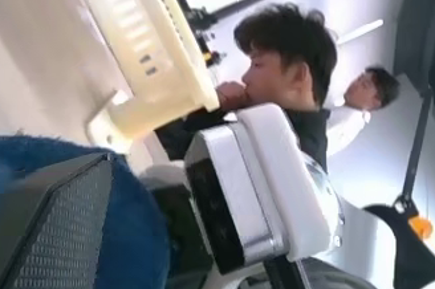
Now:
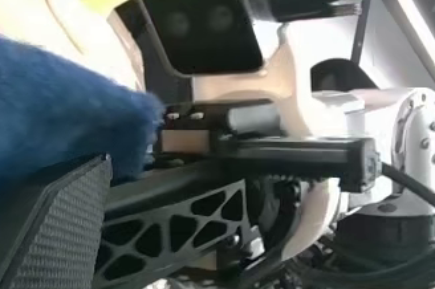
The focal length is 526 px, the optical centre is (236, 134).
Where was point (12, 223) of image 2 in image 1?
on the gripper
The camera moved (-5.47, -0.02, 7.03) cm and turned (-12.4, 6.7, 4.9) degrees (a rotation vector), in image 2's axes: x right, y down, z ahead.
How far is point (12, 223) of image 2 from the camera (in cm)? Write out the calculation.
In image 1: it moves with the camera, so can't triangulate
Depth by eye ≈ 6.7 cm
